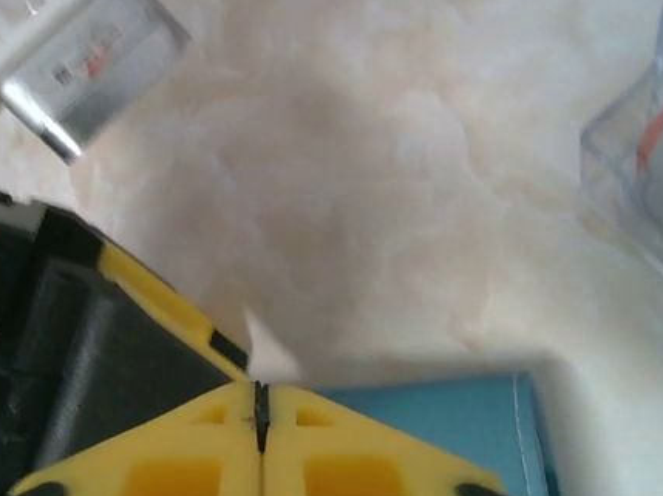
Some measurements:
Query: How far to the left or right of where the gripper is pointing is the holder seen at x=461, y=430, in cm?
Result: 4.7 cm to the right
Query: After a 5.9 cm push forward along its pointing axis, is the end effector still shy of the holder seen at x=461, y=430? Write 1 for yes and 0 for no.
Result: 0
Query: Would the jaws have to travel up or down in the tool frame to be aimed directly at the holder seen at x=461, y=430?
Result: down
